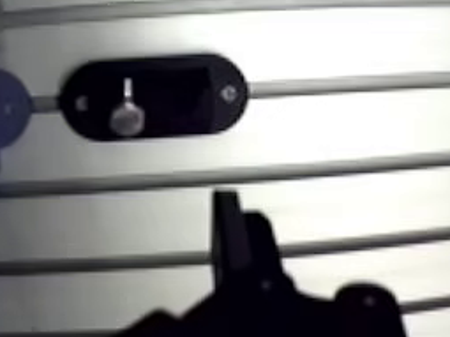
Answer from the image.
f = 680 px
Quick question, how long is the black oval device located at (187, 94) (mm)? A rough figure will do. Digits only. 105
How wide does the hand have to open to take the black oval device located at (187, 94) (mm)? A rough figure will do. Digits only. 43
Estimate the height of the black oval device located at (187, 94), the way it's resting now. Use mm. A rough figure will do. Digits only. 49
